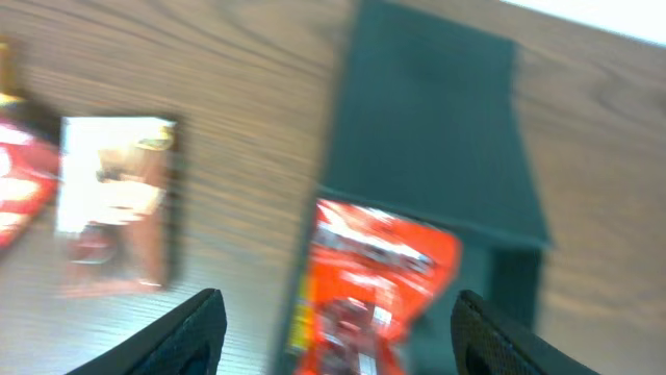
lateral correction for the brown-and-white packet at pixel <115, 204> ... Left: 0.18 m.
